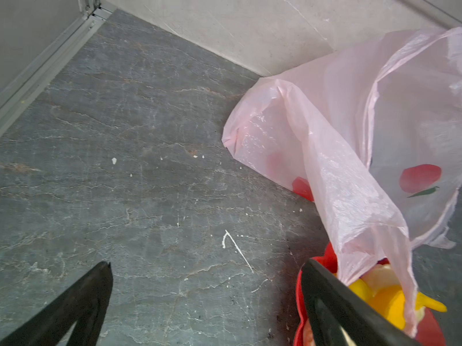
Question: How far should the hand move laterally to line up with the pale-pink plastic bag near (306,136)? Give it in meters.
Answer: 0.123 m right.

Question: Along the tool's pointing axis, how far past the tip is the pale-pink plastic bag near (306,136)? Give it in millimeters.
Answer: Roughly 162 mm.

